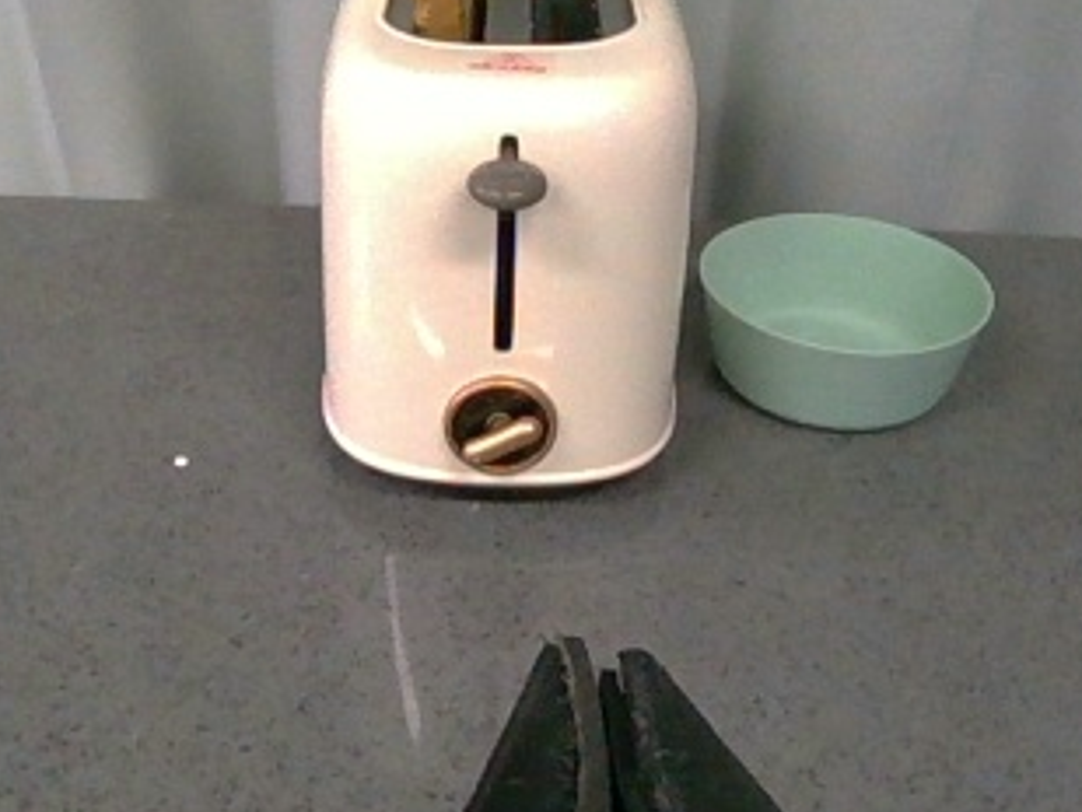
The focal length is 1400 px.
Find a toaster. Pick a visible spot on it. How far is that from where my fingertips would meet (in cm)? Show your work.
Where the fingertips would meet: at (583, 695), depth ≈ 10.2 cm
Toaster: at (505, 169), depth ≈ 42.7 cm
Forward = object depth - fingertip depth = 42.7 - 10.2 = 32.5 cm
Right of the fingertips ≈ 0.5 cm
Down from the fingertips ≈ -9.2 cm
Straight-line distance = √(forward² + right² + down²) = √(32.5² + 0.5² + (-9.2)²) = 33.8 cm
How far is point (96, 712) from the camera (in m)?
0.43
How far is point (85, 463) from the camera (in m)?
0.55
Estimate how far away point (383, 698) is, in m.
0.44
